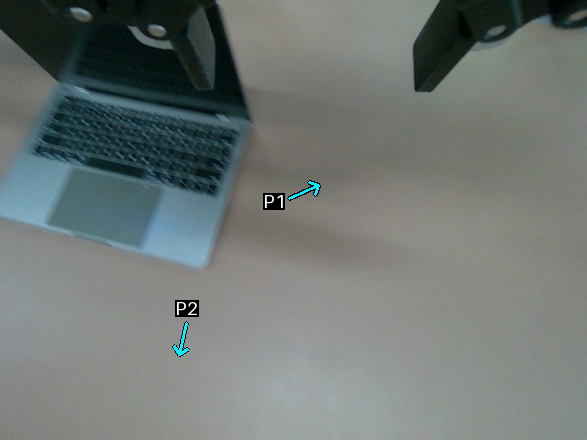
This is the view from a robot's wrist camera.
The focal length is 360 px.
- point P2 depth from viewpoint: 40 centimetres
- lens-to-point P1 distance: 46 centimetres
